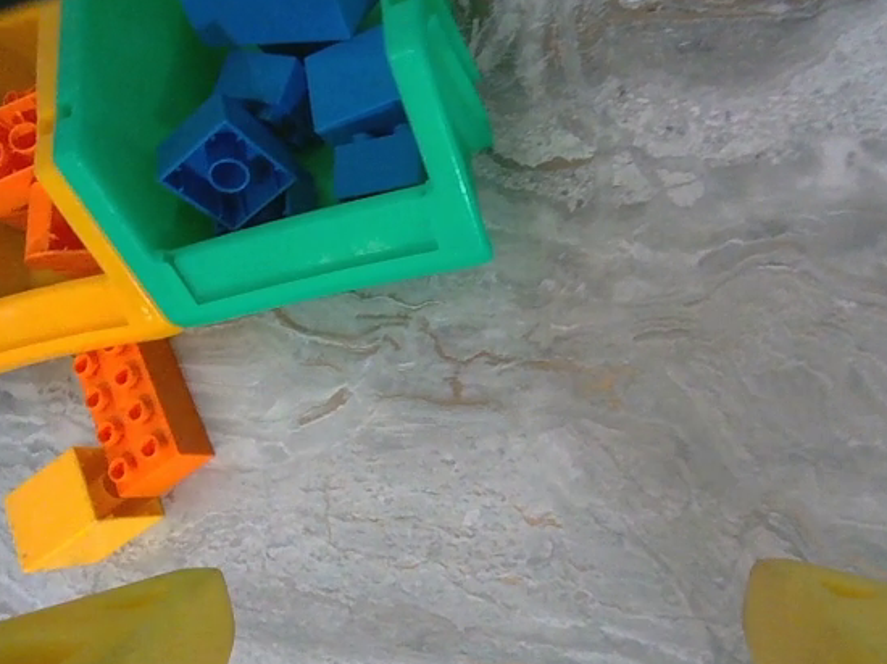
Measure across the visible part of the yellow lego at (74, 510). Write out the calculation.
Physical span ≈ 4.2 cm
Opposite edges: (45, 468), (107, 556)
Span in the image = √((107 - 45)² + (556 - 468)²) = 108 px
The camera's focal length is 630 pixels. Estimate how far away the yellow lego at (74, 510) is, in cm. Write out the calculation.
Distance = focal length × physical span / span in the image = 630 × 4.2 / 108 = 24.5 cm
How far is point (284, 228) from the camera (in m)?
0.198
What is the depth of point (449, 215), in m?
0.185
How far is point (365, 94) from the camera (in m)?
0.213
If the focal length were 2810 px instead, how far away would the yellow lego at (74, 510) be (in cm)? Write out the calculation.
Distance = focal length × physical span / span in the image = 2810 × 4.2 / 108 = 109.3 cm
